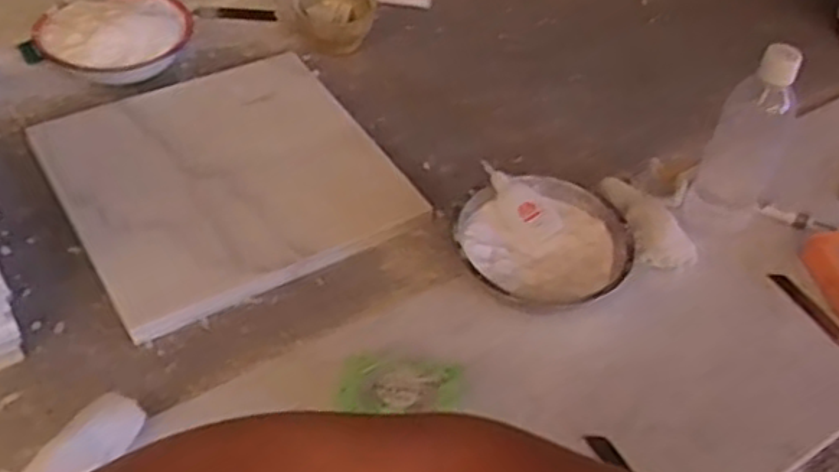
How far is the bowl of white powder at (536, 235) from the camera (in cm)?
81.4
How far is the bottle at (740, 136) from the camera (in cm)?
83.7
